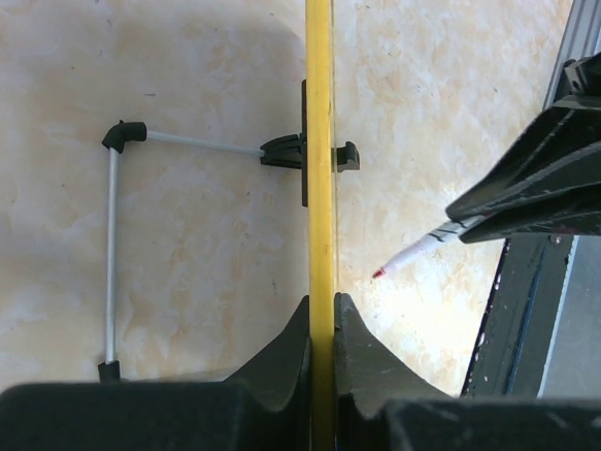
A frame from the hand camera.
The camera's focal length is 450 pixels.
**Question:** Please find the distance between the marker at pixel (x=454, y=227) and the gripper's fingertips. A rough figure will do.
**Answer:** 13 cm.

